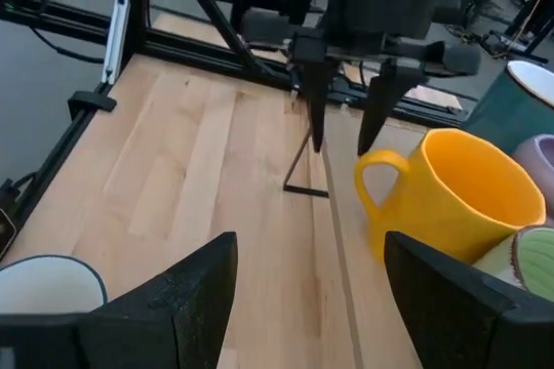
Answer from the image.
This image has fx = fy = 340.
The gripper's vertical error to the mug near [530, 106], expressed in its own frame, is 2 cm up.
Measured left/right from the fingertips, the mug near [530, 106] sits 20 cm right.
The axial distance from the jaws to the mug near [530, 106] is 20 cm.
